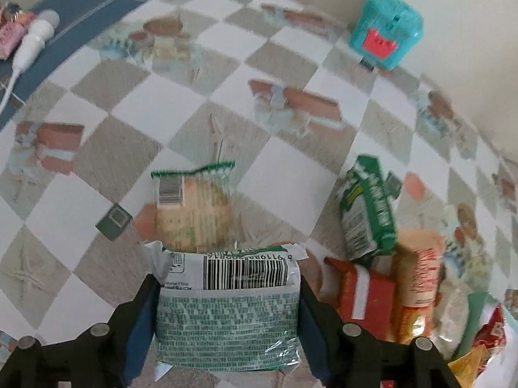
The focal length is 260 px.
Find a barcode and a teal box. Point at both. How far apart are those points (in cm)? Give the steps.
Barcode: at (220, 272), depth ≈ 9.8 cm
Teal box: at (387, 30), depth ≈ 20.1 cm
Difference across the image ≈ 30.5 cm
Depth difference = 20.1 - 9.8 = 10.3 cm
Distance = sqrt(difference across the image^2 + depth difference^2) = sqrt(30.5^2 + 10.3^2) = 32.2 cm
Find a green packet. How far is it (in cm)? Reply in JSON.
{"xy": [368, 225], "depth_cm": 15.0}
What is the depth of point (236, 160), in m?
0.201
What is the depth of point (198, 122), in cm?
20.8
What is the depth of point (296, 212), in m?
0.192
